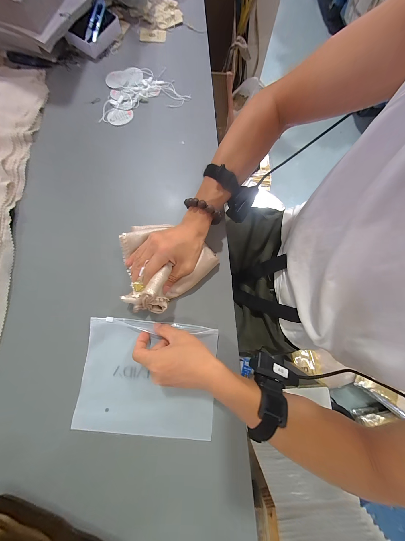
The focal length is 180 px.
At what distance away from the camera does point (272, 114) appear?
267 mm

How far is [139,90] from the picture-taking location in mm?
426

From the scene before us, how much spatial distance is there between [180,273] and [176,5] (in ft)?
2.348

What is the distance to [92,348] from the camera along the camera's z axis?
0.326 meters

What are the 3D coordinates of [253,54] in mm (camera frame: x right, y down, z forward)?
(278, -1169, 1002)

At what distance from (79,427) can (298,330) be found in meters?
0.450

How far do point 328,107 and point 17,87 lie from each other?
24.43 inches

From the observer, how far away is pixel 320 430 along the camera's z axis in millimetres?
229

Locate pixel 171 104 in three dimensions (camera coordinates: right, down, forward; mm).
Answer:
(-72, -385, 429)

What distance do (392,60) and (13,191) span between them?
1.971 ft

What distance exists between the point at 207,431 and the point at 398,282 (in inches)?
13.22

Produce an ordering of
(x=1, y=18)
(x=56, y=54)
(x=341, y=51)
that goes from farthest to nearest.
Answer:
(x=56, y=54)
(x=1, y=18)
(x=341, y=51)

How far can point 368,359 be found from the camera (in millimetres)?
265

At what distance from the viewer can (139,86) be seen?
0.428 m

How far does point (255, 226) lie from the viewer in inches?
18.08

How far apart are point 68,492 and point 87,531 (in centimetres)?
6.0

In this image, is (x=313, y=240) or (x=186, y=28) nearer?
(x=313, y=240)

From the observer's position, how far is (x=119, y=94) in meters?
0.425

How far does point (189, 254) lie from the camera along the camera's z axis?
11.97 inches

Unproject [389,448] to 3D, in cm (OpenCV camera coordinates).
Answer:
(20.7, 19.6, 20.4)

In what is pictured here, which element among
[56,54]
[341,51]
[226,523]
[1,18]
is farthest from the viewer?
[56,54]

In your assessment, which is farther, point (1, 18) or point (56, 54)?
point (56, 54)

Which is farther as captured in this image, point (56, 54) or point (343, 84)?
point (56, 54)
